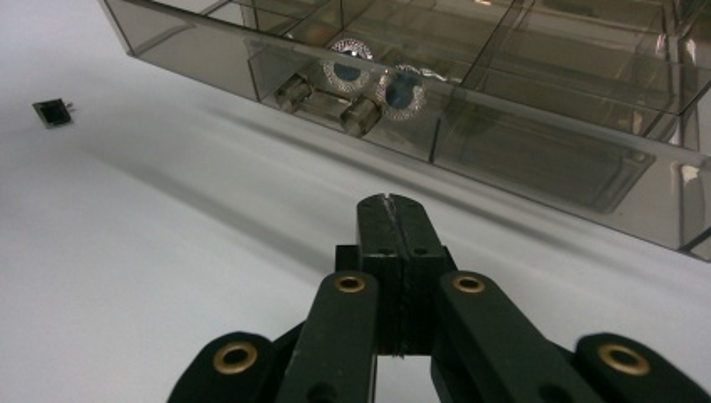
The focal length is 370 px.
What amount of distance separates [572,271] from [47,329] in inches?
8.93

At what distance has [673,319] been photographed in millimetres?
152

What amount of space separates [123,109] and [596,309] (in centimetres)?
30.0

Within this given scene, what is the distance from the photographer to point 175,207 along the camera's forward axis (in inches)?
7.55

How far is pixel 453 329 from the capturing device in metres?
0.063

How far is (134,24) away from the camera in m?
0.150

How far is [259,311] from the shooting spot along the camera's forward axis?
6.03 inches

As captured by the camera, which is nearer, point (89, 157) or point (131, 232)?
point (131, 232)

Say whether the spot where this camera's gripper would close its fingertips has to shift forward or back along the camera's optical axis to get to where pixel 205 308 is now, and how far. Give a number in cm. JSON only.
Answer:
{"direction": "forward", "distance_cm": 4.1}

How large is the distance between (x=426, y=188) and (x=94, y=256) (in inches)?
6.64

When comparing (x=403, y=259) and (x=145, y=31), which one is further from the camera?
(x=145, y=31)

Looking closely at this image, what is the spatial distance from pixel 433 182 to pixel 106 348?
0.558 ft

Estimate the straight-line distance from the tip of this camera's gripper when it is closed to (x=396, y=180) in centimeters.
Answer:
9.8

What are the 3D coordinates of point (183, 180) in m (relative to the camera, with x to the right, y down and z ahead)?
(-0.097, -0.012, 0.205)

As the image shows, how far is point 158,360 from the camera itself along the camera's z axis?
0.456 ft

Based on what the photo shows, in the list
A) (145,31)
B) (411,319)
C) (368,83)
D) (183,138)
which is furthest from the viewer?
(183,138)

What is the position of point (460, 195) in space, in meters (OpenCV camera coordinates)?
(0.058, -0.003, 0.200)

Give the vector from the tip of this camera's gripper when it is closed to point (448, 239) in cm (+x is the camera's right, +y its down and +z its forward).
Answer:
(3.7, 1.2, 6.7)

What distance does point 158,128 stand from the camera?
237 millimetres

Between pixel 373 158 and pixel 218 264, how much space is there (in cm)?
10.5

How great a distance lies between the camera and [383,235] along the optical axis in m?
0.088

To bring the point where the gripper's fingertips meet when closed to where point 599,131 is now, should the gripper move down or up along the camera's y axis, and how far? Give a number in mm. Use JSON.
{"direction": "up", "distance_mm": 25}

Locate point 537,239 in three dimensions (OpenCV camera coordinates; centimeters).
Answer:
(9.0, 1.9, 18.0)

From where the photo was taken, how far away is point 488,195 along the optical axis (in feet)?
0.655

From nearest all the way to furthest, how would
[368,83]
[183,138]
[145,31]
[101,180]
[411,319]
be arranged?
[411,319] → [368,83] → [145,31] → [101,180] → [183,138]

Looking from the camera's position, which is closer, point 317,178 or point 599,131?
point 599,131
